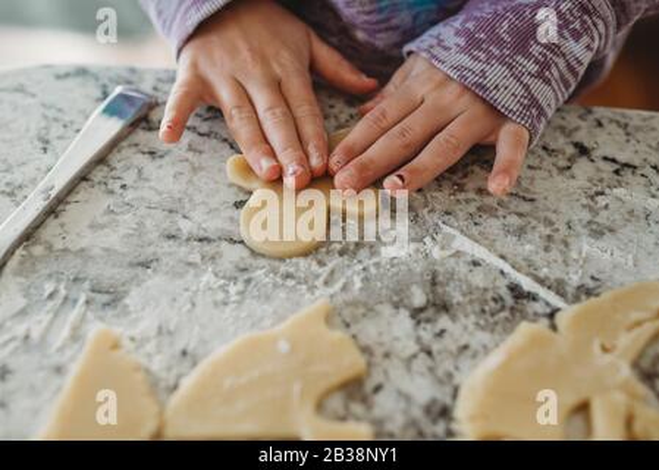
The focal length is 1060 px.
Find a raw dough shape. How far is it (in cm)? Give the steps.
Pixel: (269, 385)
Edge pixels: (165, 420), (360, 354)
Size in the image = sqrt((360 - 165)**2 + (420 - 354)**2) = 206 px
Physical size ~ 8.0 cm
Depth = focal length * physical size / size in the image = 1060 * 8.0 / 206 = 41.2 cm
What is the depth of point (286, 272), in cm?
45.3
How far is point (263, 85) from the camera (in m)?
0.52
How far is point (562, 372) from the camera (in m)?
0.42
